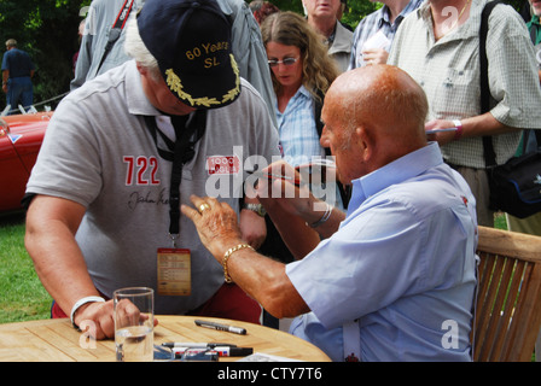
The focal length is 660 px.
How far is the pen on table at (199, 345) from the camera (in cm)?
203.3
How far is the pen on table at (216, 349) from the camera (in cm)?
198.4
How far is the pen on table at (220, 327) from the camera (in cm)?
222.1
